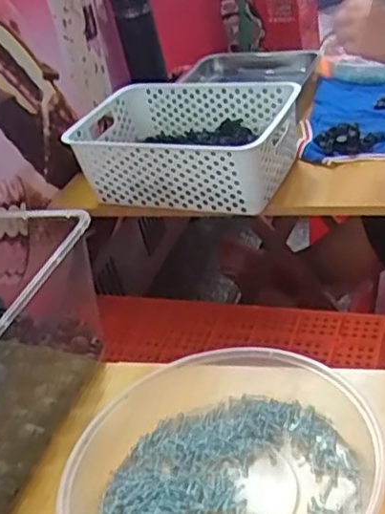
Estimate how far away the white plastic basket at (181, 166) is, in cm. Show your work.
Endpoints: (60, 138), (298, 138)
True size ≈ 35.2 cm
Size in the image = 298 - 60 = 238 px
Focal length ≈ 650 px
Depth = focal length · true size / size in the image = 650 · 35.2 / 238 = 96.1 cm
